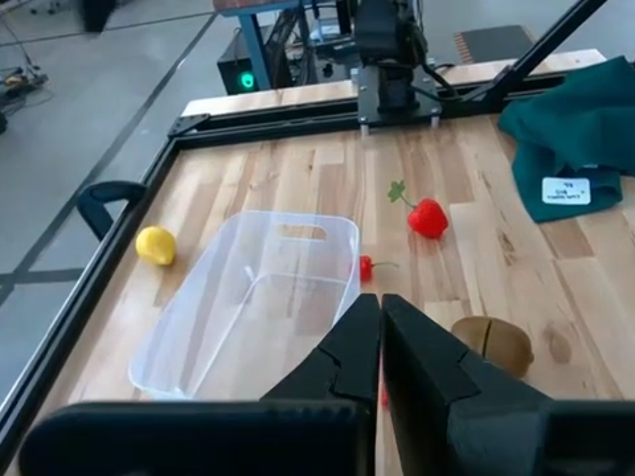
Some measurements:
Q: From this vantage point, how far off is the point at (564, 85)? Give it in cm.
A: 52.5
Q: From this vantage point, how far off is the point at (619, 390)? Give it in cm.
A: 31.8
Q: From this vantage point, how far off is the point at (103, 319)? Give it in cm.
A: 48.8
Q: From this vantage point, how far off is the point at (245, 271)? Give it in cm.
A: 49.7
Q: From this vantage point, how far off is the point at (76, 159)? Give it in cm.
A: 276.2
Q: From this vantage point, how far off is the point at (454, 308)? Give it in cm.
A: 40.5
